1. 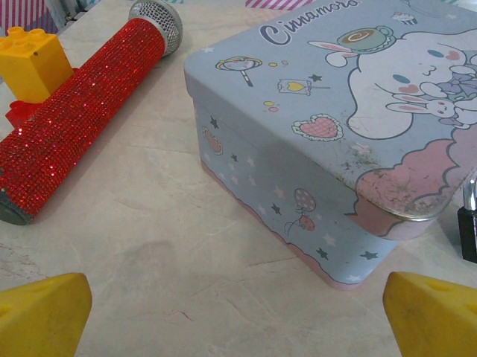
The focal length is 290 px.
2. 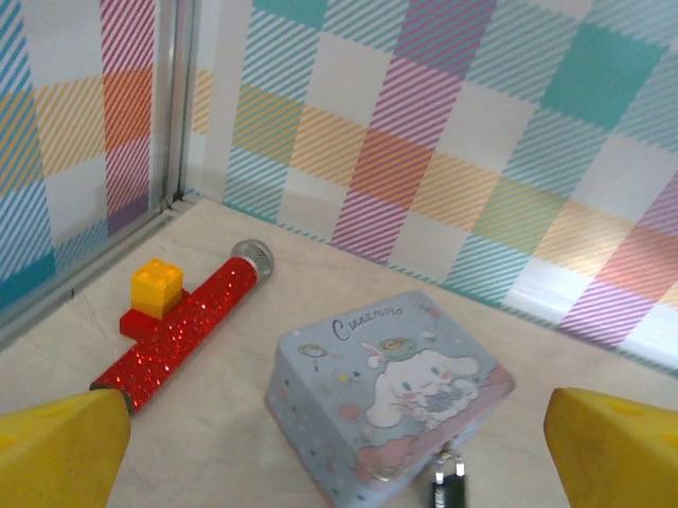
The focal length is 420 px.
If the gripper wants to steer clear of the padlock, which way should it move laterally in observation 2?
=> Left.
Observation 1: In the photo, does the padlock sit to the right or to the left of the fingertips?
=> Right.
